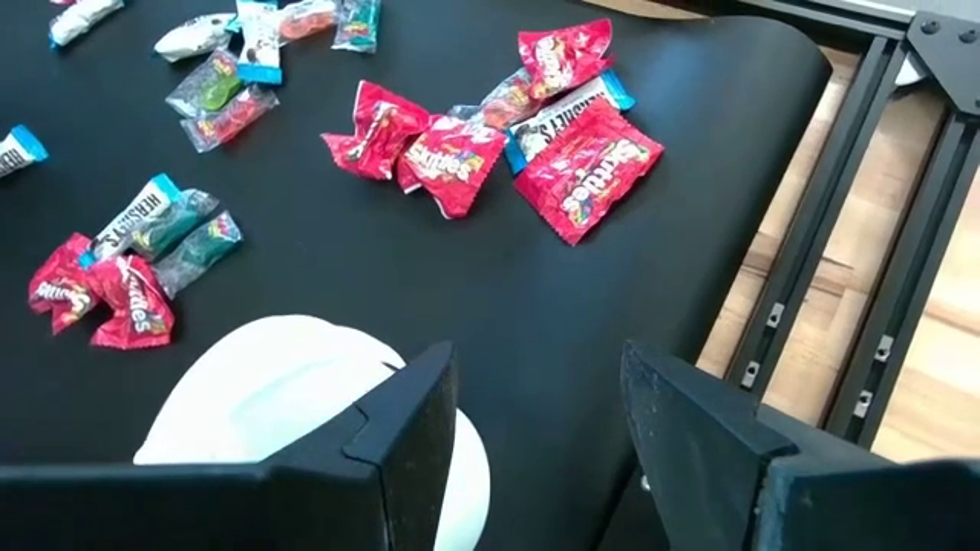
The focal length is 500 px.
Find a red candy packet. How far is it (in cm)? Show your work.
Position in the image: (590, 166)
Edges: (541, 215), (630, 126)
Span in the image = √((630 - 541)² + (215 - 126)²) = 126 px
Actual span ≈ 8.1 cm
Distance from the camera = focal length · actual span / span in the image = 500 · 8.1 / 126 = 32.1 cm
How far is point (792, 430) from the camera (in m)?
0.065
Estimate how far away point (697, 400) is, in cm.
7.4
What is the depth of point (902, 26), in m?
0.307
